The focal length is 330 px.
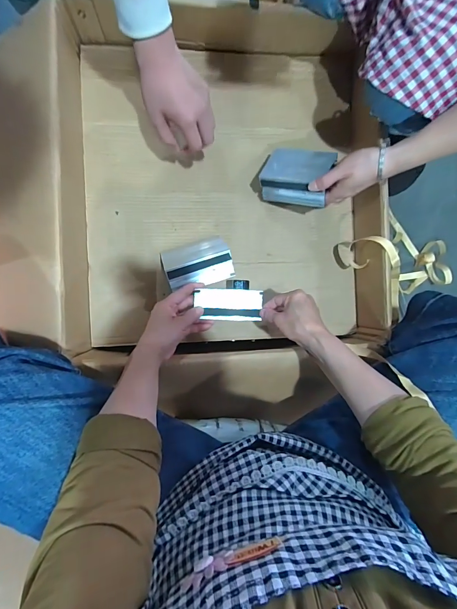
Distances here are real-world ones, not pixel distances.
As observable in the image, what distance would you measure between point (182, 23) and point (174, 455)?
684 mm

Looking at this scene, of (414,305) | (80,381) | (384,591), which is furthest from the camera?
(414,305)

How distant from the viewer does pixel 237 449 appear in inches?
15.22

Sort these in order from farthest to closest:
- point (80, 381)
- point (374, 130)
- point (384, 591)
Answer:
point (374, 130), point (80, 381), point (384, 591)

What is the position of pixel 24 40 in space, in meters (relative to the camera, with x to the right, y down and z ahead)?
(-0.316, -0.410, 0.507)

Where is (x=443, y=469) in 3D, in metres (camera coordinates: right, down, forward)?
(0.205, 0.157, 0.312)

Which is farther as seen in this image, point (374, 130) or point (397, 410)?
point (374, 130)

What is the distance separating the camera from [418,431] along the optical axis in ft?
1.09

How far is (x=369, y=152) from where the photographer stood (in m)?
0.47

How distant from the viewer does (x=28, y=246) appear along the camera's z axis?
0.52 m

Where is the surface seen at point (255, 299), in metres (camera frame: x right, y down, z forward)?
(0.045, -0.009, 0.557)

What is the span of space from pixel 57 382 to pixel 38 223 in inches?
10.35

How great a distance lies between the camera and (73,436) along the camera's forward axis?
364mm

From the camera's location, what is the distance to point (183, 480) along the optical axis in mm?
391

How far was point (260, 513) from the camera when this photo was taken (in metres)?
0.31

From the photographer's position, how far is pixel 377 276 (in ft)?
1.85

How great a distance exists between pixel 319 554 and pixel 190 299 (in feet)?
1.29

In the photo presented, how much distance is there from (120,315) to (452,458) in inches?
19.90

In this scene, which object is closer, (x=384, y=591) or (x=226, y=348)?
(x=384, y=591)

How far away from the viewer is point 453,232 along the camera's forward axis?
0.82 m

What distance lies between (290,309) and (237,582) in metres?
0.33

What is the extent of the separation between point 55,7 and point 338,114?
0.49 metres
